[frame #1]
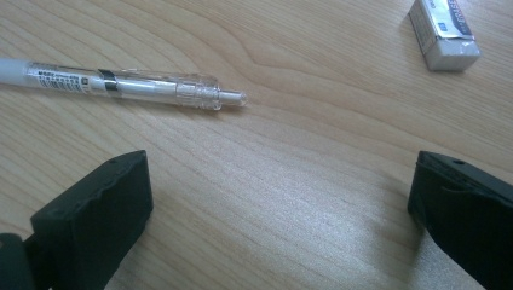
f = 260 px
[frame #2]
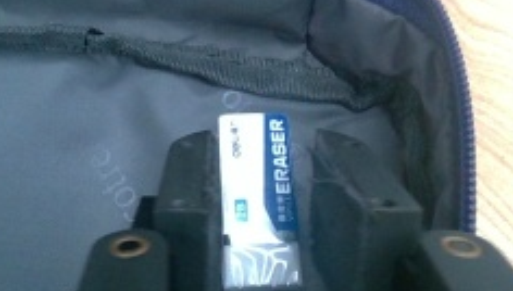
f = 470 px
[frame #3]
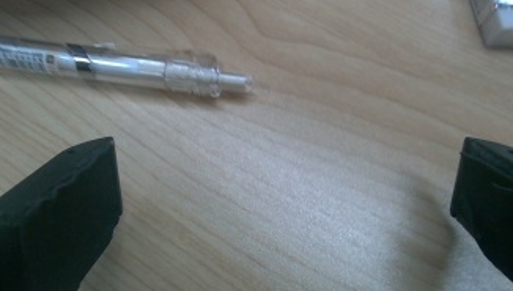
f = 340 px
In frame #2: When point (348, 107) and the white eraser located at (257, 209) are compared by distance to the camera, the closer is the white eraser located at (257, 209).
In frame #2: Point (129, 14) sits 5.4 in from the camera.
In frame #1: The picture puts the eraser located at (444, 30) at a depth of 4.7 in.
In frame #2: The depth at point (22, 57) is 5.2 in.
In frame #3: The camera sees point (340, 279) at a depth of 3.7 in.
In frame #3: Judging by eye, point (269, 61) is 4.9 in from the camera.
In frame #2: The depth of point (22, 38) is 5.2 in.
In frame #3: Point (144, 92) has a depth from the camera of 4.7 in.
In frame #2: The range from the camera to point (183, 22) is 5.4 in.
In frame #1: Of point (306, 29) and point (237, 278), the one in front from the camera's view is point (237, 278).
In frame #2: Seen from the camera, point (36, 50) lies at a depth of 5.2 in.
